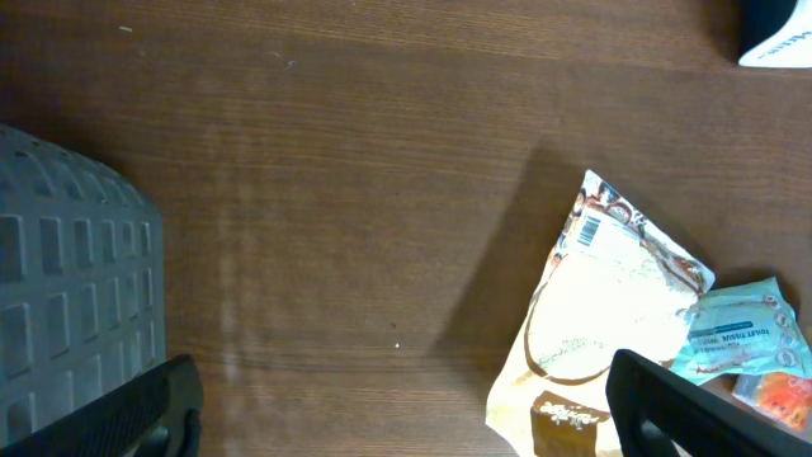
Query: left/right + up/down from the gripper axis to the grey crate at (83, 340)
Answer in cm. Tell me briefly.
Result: It's 16.7 centimeters to the left and 7.2 centimeters down.
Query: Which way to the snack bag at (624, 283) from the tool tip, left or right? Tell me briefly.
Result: It's right for the snack bag at (624, 283).
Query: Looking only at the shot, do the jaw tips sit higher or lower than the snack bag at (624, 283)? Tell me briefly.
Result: The jaw tips are lower in the shot.
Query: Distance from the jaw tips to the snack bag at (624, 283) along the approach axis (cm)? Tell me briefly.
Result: The snack bag at (624, 283): 19.5 centimeters.
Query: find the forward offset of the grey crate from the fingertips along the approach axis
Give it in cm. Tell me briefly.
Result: The grey crate is 9.2 centimeters ahead.
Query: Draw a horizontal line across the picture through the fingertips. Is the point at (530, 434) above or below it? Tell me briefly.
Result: In the picture, the point at (530, 434) is below the fingertips.
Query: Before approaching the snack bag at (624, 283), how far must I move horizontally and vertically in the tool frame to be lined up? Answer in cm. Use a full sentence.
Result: Move the gripper 16.7 centimeters to the right and 10.4 centimeters down.
